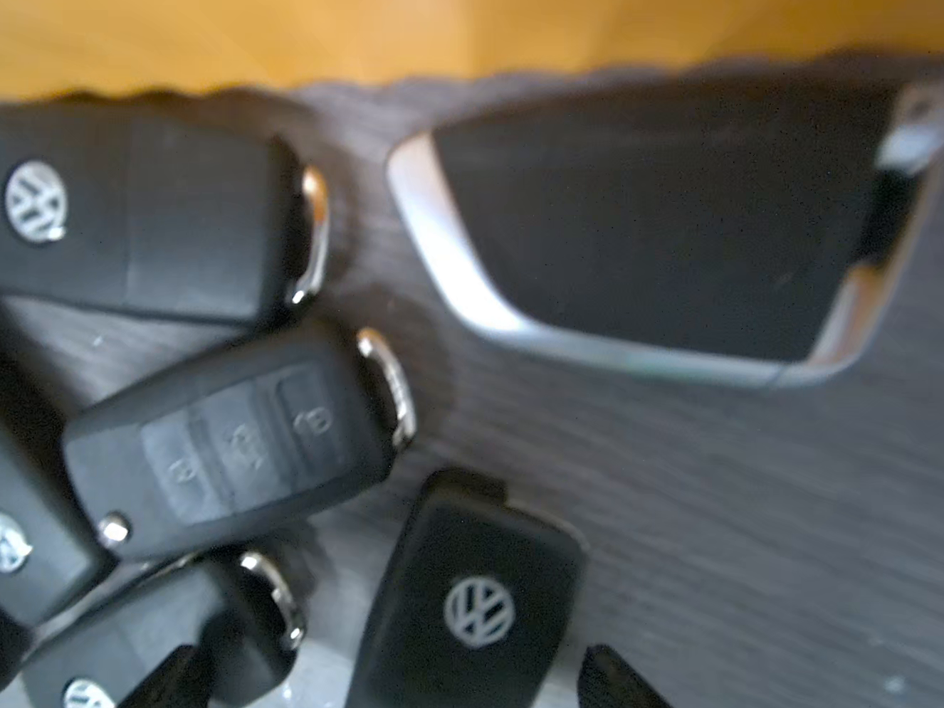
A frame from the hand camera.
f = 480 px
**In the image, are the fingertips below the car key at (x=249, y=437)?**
Yes.

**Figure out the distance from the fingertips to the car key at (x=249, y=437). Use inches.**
About 2.1 inches.

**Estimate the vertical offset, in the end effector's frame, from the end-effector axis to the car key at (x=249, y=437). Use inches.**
1.7 inches up.

